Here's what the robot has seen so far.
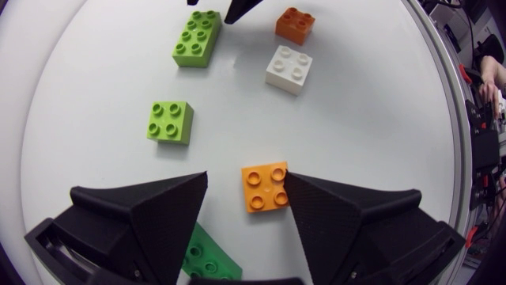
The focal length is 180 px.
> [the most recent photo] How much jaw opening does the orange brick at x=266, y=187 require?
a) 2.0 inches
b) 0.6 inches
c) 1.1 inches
c
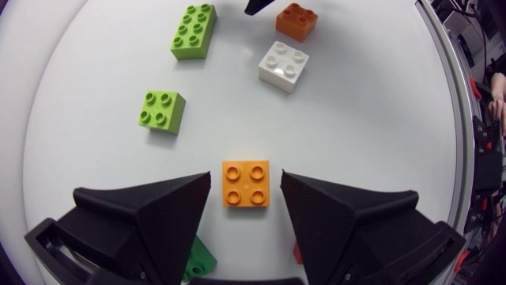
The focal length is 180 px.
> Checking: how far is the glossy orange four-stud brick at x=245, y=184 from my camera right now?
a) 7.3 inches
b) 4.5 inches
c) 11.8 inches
b
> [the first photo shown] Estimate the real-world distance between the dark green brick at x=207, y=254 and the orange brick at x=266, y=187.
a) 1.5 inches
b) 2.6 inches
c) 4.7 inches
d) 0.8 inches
b
